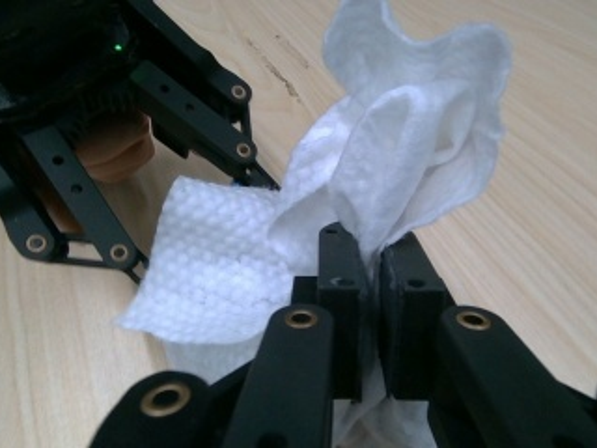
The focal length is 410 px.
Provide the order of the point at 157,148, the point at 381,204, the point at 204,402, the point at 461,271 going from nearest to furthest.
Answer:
the point at 204,402, the point at 381,204, the point at 461,271, the point at 157,148

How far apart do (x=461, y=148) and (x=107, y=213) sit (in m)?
0.11

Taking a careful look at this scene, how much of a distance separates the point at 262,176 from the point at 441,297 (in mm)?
100

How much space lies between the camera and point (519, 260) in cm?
19.1

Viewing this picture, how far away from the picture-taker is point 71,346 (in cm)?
17.6

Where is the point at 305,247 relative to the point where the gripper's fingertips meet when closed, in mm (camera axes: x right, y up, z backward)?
(-14, 0, 0)

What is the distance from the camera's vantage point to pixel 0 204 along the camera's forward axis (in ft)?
0.42

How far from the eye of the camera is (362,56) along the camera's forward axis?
96 mm

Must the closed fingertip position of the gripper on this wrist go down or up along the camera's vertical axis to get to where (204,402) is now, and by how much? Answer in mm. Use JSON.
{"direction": "down", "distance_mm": 17}

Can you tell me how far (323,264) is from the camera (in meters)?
0.08

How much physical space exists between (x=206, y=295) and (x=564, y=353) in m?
0.15

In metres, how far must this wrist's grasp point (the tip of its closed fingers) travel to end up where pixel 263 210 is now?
0.03

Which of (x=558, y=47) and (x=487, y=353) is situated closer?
(x=487, y=353)

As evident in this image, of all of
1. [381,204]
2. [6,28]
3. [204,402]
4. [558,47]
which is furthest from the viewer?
[558,47]

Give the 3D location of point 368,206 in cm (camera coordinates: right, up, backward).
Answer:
(1.6, 0.4, -9.3)

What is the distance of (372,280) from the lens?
0.09 metres

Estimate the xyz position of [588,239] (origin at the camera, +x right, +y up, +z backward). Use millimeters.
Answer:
(148, -8, -197)

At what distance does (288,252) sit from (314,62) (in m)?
0.24

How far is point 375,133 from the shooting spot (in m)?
0.09

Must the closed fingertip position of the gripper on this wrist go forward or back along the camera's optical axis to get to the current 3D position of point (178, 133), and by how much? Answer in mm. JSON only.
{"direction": "forward", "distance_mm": 46}

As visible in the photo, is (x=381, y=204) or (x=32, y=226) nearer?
(x=381, y=204)

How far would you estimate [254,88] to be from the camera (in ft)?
0.95

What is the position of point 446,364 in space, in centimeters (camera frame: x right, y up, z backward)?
(2.4, -2.3, -6.3)

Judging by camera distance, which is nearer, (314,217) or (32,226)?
(314,217)

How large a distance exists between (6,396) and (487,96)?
0.20 metres

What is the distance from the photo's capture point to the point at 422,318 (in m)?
0.07

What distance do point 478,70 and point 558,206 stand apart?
16.6cm
